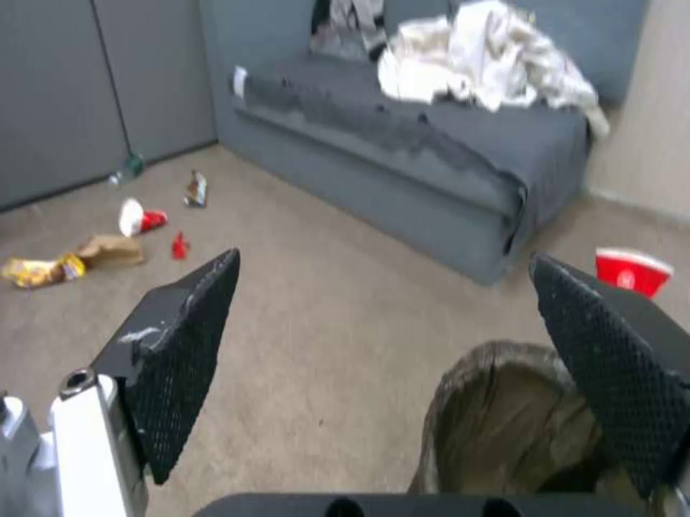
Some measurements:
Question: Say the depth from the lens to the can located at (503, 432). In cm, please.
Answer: 44.3 centimetres.

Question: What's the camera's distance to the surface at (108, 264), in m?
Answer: 1.027 metres.

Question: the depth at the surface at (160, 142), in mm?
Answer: 1587 millimetres.

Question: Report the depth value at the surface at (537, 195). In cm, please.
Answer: 81.8 centimetres.

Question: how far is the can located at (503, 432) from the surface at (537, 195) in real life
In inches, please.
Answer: 20.9 inches.

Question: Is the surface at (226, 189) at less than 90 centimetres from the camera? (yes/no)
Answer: No.

